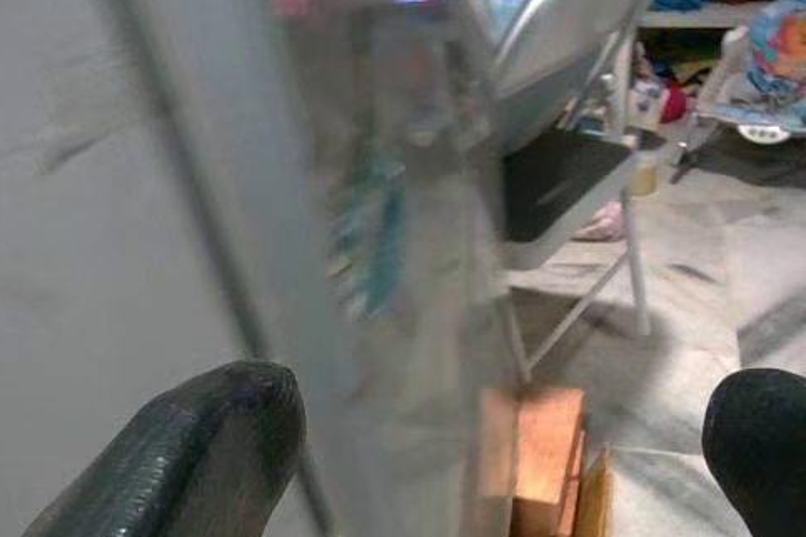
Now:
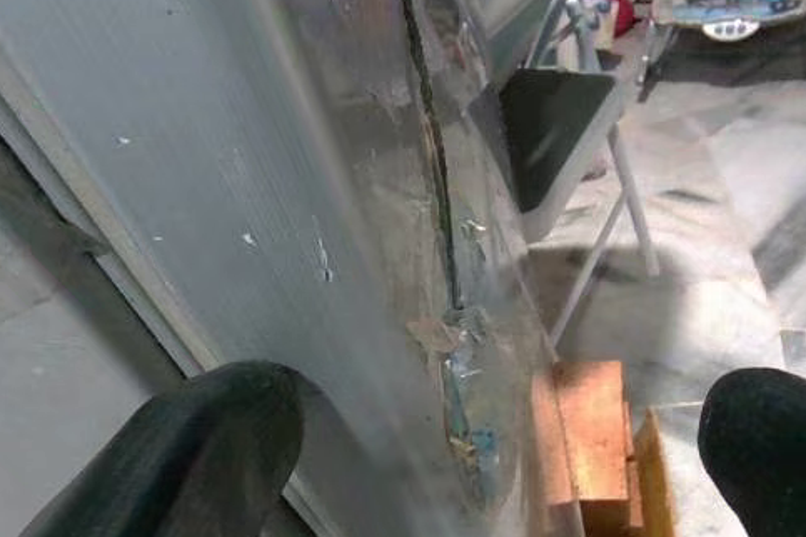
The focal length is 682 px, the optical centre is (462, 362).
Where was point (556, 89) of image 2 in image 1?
[578, 149]
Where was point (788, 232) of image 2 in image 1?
[775, 321]
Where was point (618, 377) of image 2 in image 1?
[577, 404]
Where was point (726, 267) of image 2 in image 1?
[710, 340]
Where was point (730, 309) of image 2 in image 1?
[704, 376]
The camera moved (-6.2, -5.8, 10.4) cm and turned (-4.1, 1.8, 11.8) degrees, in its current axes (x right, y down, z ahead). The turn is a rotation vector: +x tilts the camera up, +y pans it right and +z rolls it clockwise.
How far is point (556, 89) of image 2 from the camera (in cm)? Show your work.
Same point in image 1: (578, 149)
Lens distortion: small
With the camera's turn undone = (578, 149) rotated by (4.1, -1.8, -11.8) degrees = (507, 78)
Parallax in x = 507 − 556 = -49 px
Pixels from centre = 507 − 462 = 45 px
Depth = (focal length × move right − pixels from centre × move ahead) ÷ parallax = (682 × (-6.2) − 45 × 10.4) ÷ (-49) = (-4228.4 − 468) ÷ (-49) = -4696.4 ÷ (-49) = 95.8 cm
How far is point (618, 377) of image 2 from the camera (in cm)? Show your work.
Same point in image 1: (577, 404)
Lens distortion: small
With the camera's turn undone = (577, 404) rotated by (4.1, -1.8, -11.8) degrees = (556, 333)
Parallax in x = 556 − 618 = -62 px
Pixels from centre = 556 − 462 = 94 px
Depth = (focal length × move right − pixels from centre × move ahead) ÷ parallax = (682 × (-6.2) − 94 × 10.4) ÷ (-62) = (-4228.4 − 977.6) ÷ (-62) = -5206 ÷ (-62) = 84.0 cm
